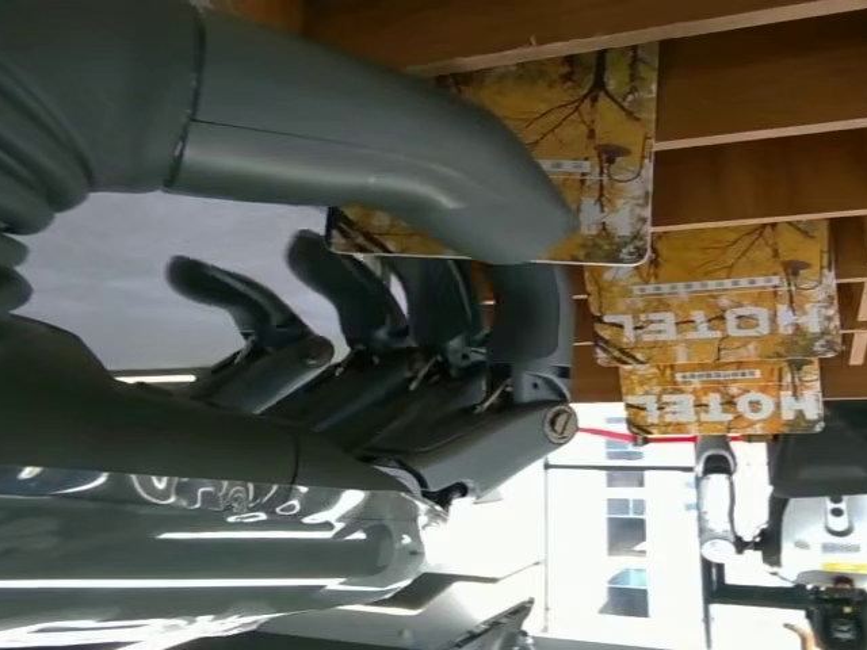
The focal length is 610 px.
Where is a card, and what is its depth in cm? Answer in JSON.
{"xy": [726, 298], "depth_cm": 16.3}
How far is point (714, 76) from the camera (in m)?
0.130
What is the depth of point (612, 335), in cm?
17.1
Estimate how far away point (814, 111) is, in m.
0.122
